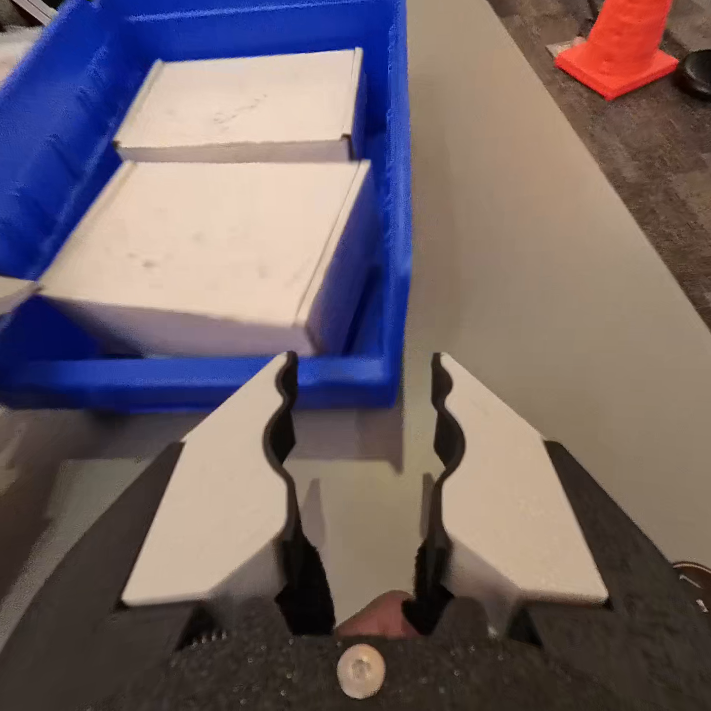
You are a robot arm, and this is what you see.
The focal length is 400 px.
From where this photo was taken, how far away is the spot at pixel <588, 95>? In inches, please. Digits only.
57.3

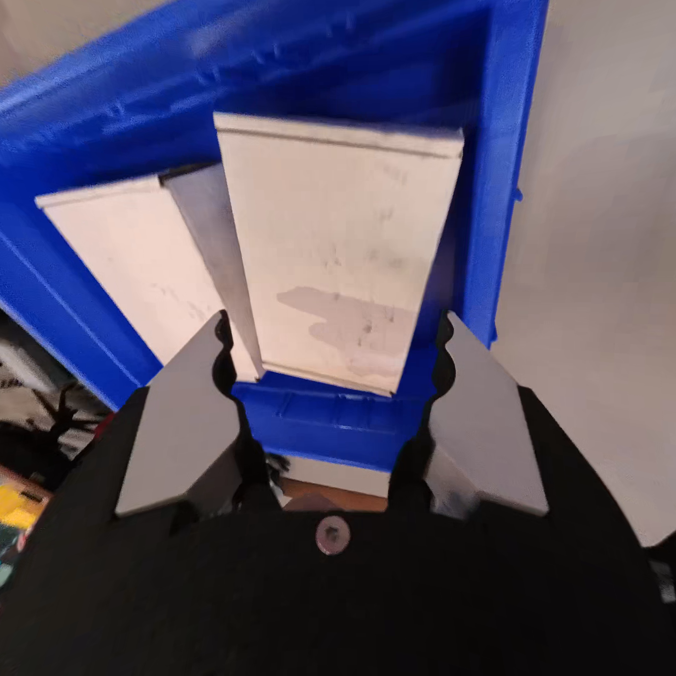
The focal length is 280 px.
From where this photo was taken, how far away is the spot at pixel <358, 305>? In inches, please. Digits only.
6.4

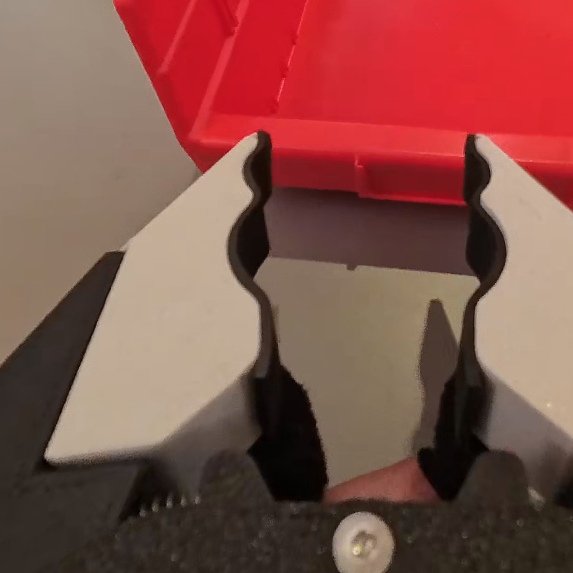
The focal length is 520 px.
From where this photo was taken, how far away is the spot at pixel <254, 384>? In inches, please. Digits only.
3.0

